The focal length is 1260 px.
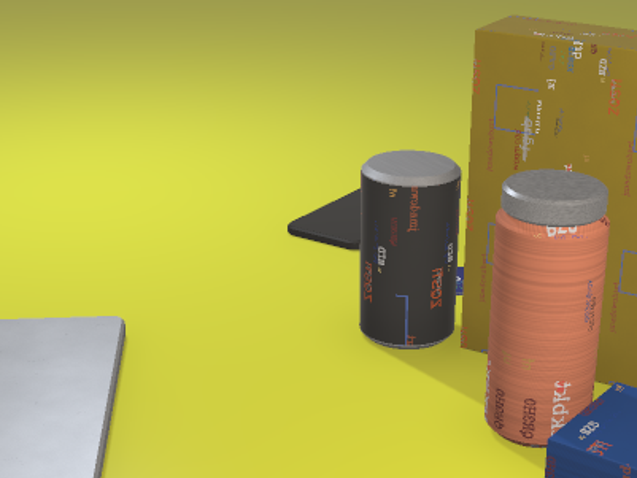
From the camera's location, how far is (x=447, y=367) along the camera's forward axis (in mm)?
823

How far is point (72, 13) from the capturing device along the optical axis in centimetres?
190.0

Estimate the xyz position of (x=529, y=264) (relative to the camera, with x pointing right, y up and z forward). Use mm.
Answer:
(115, -14, 682)

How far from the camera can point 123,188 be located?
116.3cm

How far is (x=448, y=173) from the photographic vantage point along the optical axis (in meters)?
0.814

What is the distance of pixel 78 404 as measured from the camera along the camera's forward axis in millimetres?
755

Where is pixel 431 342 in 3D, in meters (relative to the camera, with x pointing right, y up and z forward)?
(0.076, -0.069, 0.846)

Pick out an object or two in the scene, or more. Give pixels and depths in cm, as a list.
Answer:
- jar (545, 302): 68.6 cm
- can (409, 248): 81.8 cm

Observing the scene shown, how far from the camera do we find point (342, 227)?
1.043 m

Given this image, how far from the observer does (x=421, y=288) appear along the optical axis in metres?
0.829

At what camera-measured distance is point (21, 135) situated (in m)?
1.316
